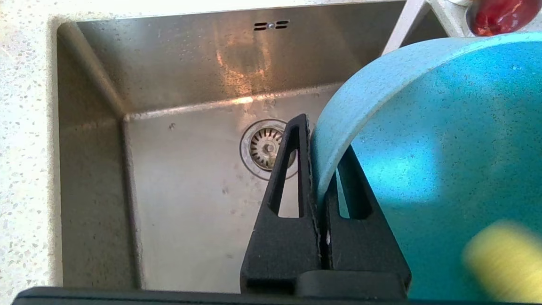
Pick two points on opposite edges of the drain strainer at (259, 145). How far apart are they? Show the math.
True span: about 9.2 cm
Edge pixels: (251, 172), (267, 119)
Span in pixels = sqrt((267 - 251)^2 + (172 - 119)^2) = 55 px
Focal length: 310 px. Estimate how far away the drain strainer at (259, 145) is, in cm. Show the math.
Distance from the camera = focal length * true span / span in pixels = 310 * 9.2 / 55 = 51.9 cm
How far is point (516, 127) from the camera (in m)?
0.140
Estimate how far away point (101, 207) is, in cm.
32.7
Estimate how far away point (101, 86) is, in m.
0.389
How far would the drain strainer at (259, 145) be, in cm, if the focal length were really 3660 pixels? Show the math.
Distance from the camera = focal length * true span / span in pixels = 3660 * 9.2 / 55 = 612.2 cm
